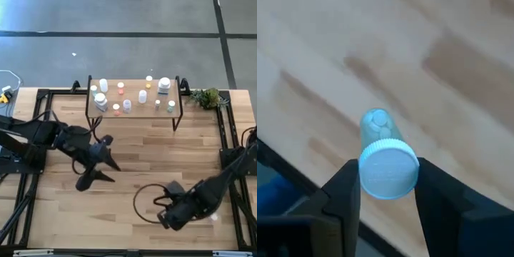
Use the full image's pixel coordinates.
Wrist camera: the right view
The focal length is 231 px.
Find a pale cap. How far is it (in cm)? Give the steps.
Pixel: (388, 169)
Edge pixels: (388, 138), (388, 198)
Span in the image = 198 - 138 = 60 px
Physical span ≈ 2.6 cm
Distance = focal length * physical span / span in the image = 231 * 2.6 / 60 = 10.0 cm
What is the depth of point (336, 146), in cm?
26.2
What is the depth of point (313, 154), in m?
0.271
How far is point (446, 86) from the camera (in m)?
0.220
